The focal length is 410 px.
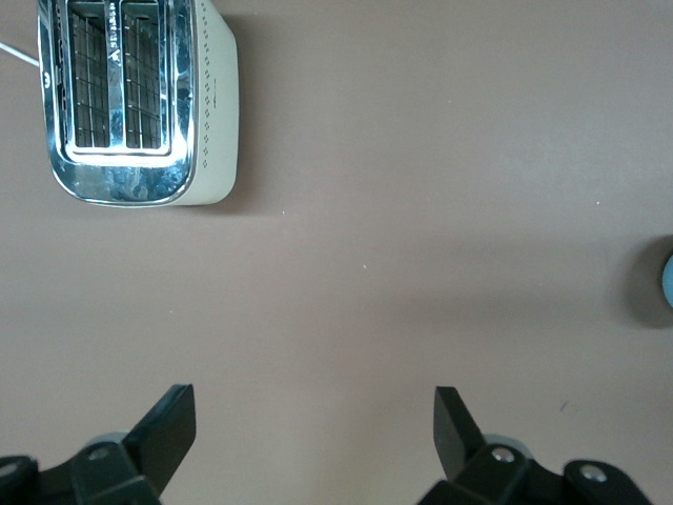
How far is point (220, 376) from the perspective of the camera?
619 mm

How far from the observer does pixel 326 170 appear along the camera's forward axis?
57.6 centimetres

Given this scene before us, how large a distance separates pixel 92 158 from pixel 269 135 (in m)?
0.236

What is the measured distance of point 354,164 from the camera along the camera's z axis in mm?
575

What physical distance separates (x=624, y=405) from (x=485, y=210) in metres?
0.368

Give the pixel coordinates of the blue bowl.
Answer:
(669, 287)

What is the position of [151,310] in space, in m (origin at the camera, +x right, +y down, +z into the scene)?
(-0.282, 0.081, 0.608)

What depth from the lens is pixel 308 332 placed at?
23.91 inches

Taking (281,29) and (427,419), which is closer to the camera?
(281,29)

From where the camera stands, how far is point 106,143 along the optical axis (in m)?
0.429

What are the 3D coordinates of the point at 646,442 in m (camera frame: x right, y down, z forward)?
(0.468, 0.283, 0.618)

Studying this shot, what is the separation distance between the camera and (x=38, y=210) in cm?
59.2

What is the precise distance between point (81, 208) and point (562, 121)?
69.7cm

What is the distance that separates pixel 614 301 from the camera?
592mm

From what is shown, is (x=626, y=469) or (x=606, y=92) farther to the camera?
(x=626, y=469)

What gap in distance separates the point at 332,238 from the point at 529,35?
1.264ft

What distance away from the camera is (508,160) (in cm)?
57.0

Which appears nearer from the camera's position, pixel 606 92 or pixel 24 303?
pixel 606 92
